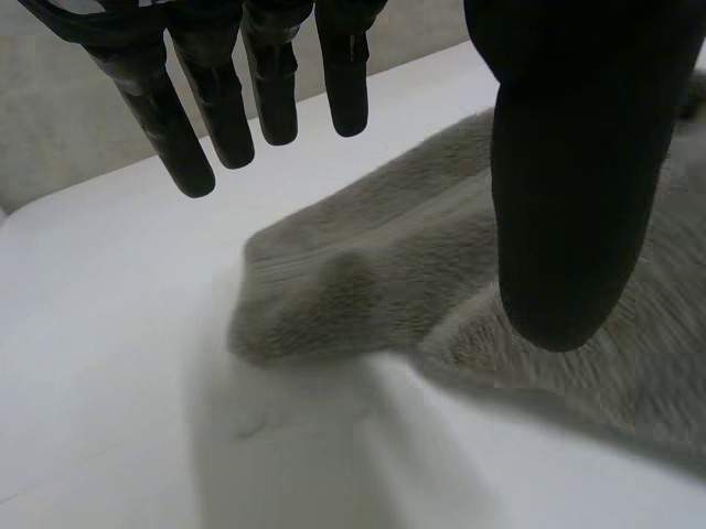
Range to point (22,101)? 22 in
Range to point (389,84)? 26 in
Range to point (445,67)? 26 in
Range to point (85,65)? 23 in
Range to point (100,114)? 24 in
